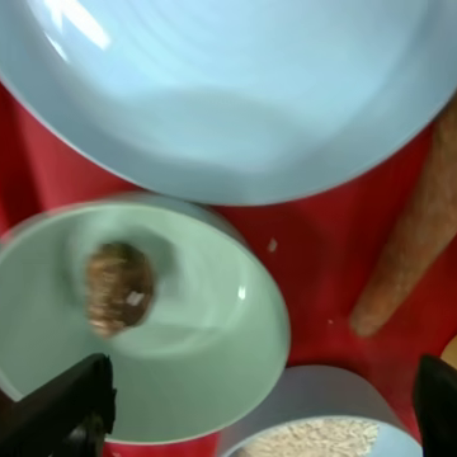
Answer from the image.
### On the wrist camera, does the arm need to shift up or down to be pointed dead at the light blue plate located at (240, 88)?
The gripper should go up.

### On the wrist camera, does the arm need to shift up or down to be pointed dead at the carrot stick?
The gripper should go up.

